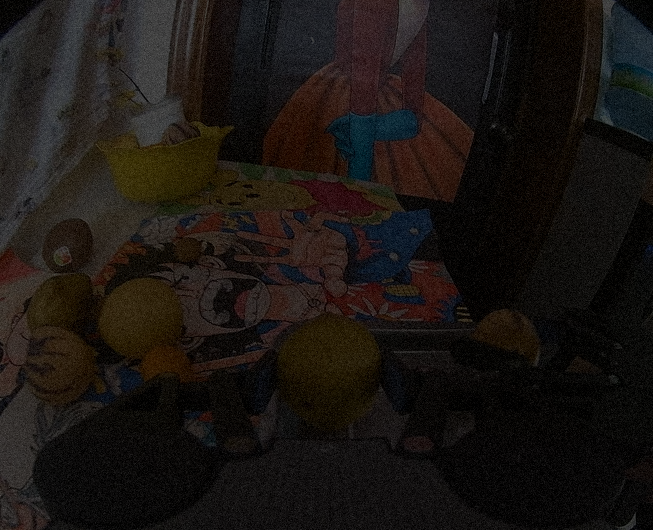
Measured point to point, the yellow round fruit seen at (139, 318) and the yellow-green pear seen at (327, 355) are 12.4 centimetres apart.
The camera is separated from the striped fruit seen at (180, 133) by 31.5 centimetres.
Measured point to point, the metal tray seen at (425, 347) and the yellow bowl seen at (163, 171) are 37.1 centimetres apart.
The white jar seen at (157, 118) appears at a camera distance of 31.6 centimetres.
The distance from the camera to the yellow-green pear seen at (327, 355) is 12.1 centimetres.
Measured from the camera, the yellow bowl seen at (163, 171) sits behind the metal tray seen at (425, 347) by 11.6 centimetres.
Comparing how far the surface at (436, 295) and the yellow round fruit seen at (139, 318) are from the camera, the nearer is the yellow round fruit seen at (139, 318).
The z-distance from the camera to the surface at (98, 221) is 32.6 centimetres.
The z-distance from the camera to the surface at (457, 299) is 28.7 centimetres.
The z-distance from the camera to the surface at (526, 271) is 70.3 centimetres.
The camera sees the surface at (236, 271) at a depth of 28.4 centimetres.
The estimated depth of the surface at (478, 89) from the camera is 66.5 centimetres.
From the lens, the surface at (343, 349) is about 12.3 centimetres away.
